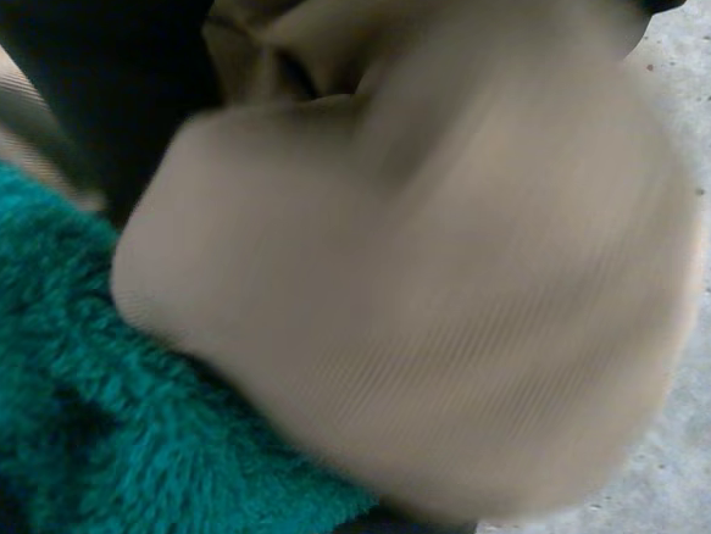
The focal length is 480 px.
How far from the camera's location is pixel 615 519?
438mm

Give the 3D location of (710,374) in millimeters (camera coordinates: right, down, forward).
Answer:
(320, 97, 435)

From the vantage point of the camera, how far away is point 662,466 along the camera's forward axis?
1.427 ft

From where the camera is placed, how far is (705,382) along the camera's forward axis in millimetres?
435

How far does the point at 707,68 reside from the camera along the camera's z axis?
466 mm

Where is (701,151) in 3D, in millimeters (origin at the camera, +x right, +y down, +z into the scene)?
(329, -109, 458)

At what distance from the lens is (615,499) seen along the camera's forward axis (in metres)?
0.440

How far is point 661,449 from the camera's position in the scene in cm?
43.7

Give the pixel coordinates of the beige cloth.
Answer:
(423,271)

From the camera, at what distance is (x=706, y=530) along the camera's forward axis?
0.423m

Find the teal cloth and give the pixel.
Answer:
(45, 367)

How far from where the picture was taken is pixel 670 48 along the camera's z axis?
47.6 cm
